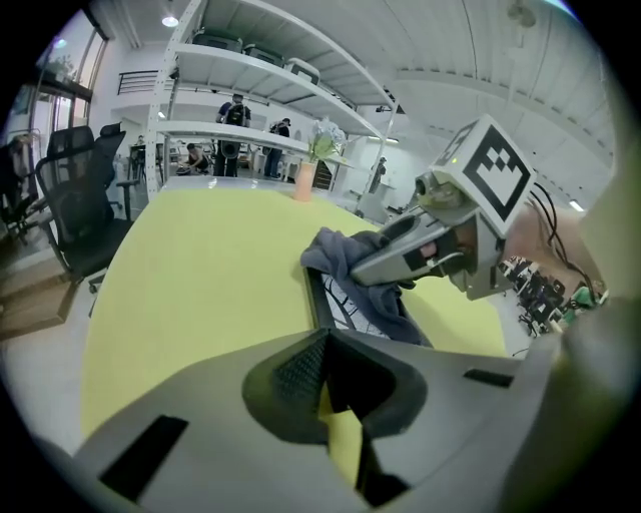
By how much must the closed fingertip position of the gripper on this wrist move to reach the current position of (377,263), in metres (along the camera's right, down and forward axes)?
(0.042, -0.047, 0.023)

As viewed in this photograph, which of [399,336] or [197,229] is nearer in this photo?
[399,336]

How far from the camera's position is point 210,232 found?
0.212 metres

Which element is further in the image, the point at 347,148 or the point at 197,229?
the point at 347,148

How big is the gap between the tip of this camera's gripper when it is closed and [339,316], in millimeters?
33

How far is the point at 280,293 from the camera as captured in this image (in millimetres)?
156

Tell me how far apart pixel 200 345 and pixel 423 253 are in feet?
0.635

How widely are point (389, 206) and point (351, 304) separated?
18.149 feet

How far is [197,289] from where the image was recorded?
12.6cm

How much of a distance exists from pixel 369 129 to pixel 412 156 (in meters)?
3.973

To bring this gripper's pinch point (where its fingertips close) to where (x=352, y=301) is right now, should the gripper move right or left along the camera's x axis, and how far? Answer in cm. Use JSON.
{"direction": "right", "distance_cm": 2.5}

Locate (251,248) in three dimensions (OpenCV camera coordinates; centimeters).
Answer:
(-10.2, -1.0, 20.7)

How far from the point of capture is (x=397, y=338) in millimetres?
132

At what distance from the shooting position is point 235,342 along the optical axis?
100 mm

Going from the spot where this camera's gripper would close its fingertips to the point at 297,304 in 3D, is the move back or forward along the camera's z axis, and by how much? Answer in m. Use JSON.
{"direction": "forward", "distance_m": 0.039}

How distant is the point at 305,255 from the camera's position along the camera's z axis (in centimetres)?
17.9

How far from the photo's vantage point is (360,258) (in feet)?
0.509

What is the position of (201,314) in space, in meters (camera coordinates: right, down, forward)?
(-0.106, 0.051, 0.107)

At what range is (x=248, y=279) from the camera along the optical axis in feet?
0.520

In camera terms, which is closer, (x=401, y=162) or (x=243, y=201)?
(x=243, y=201)

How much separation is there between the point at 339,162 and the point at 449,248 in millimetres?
1470

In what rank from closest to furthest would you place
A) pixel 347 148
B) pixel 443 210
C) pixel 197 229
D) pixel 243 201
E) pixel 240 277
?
pixel 443 210, pixel 240 277, pixel 197 229, pixel 243 201, pixel 347 148

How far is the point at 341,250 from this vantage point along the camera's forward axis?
0.160 metres

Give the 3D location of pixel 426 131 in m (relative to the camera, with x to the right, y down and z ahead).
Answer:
(2.575, -3.093, 2.671)

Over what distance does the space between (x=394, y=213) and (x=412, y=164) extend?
5.610ft

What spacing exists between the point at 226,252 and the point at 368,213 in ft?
4.910

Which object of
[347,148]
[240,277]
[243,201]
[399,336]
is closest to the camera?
[399,336]
